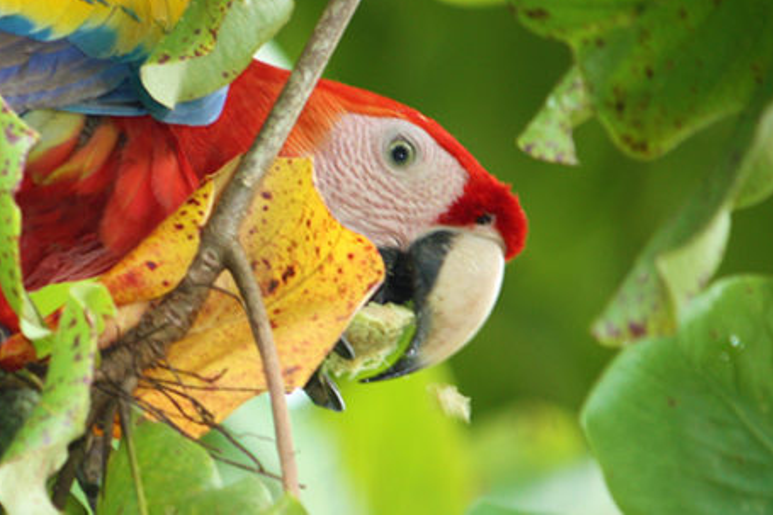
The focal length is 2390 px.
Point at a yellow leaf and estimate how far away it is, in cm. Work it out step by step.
Position in the image: (287, 281)
Opposite edges: (141, 403), (333, 218)
Size in the image = sqrt((333 - 141)^2 + (403 - 218)^2) = 267 px
True size ≈ 14.2 cm
Distance = focal length * true size / size in the image = 2390 * 14.2 / 267 = 127.1 cm
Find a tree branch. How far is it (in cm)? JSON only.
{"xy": [225, 228], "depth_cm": 123.2}
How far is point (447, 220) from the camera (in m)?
1.688
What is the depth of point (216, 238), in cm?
123.4
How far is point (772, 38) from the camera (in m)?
1.111
